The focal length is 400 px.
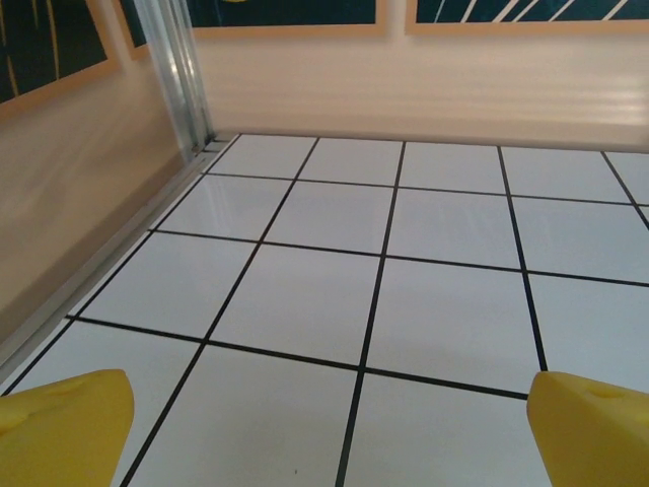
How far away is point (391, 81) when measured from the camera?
0.450 m

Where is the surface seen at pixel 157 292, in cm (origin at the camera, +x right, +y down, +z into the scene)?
(-11.9, 3.4, 28.9)

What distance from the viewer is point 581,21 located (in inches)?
14.89

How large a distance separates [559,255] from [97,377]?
1.002 ft

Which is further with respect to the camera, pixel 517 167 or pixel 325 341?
pixel 517 167

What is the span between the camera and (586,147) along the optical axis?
0.425 meters

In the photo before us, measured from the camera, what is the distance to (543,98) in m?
0.422

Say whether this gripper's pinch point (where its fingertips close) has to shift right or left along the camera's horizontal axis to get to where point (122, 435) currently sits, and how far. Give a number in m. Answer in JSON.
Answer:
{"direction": "left", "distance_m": 0.047}

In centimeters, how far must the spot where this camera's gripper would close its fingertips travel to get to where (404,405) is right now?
13.4

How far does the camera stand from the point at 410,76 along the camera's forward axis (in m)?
0.442

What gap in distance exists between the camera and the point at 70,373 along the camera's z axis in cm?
23.9

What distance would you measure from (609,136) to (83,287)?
526mm

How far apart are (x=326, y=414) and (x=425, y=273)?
12.6cm

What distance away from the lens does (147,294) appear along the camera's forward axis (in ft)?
0.944

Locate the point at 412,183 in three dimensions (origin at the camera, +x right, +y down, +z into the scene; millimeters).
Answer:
(85, -60, 383)

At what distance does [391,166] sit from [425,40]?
141mm

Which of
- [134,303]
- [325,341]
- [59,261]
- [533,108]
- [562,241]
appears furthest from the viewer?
[533,108]

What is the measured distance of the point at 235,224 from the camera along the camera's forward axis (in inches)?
13.67

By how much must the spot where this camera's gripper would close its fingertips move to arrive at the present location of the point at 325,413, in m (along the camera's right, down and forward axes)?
(0.000, 0.054, 0.117)

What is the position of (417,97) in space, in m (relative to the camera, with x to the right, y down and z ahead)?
(0.107, -0.168, 0.453)

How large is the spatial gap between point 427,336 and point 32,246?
320 millimetres

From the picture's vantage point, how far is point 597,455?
0.072 meters

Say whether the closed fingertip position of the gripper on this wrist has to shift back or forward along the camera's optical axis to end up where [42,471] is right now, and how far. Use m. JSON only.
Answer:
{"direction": "back", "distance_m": 0.027}

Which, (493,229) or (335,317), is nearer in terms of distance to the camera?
(335,317)

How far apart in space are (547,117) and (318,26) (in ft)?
0.876

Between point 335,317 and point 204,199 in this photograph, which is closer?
point 335,317

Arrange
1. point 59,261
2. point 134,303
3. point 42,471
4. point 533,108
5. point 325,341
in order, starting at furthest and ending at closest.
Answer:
1. point 533,108
2. point 59,261
3. point 134,303
4. point 325,341
5. point 42,471
